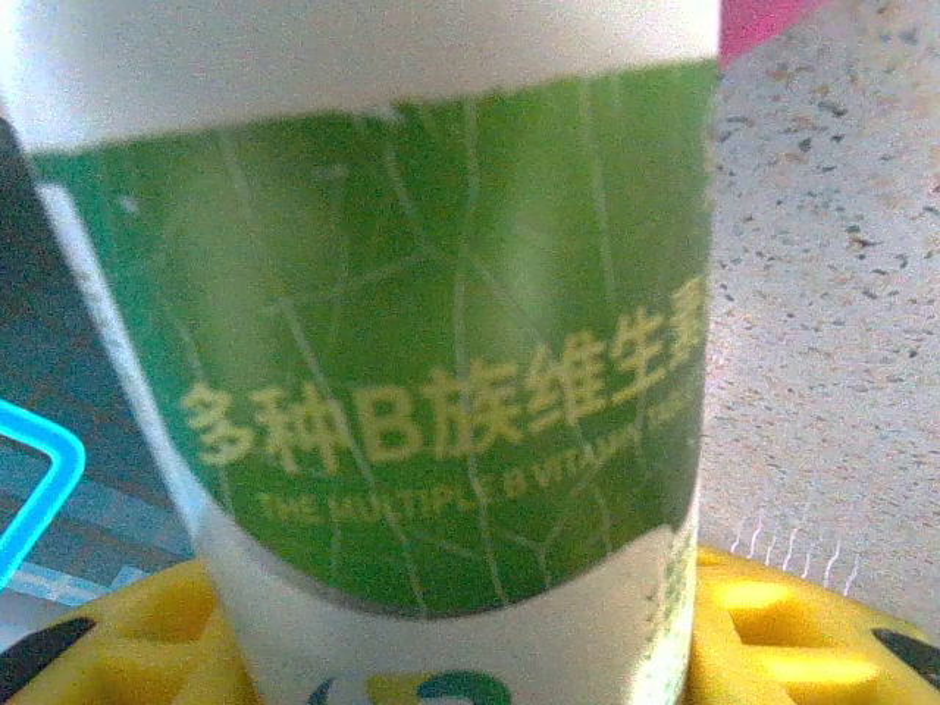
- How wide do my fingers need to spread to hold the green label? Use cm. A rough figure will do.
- 4 centimeters
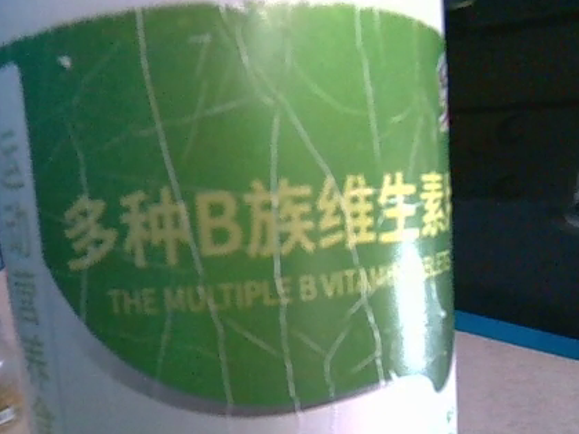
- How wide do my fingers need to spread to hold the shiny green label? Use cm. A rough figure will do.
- 4 centimeters
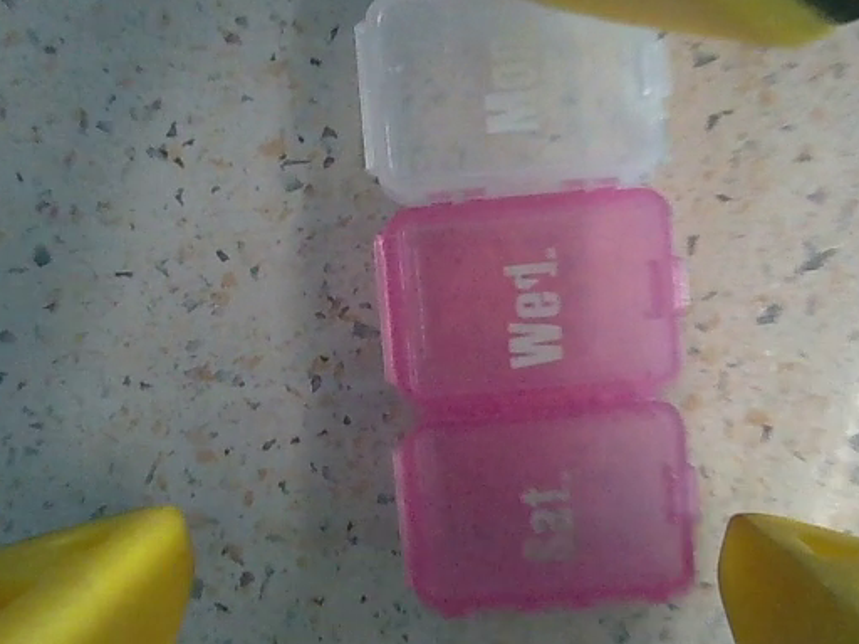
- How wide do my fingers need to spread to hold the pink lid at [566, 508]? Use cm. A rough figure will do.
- 3 centimeters
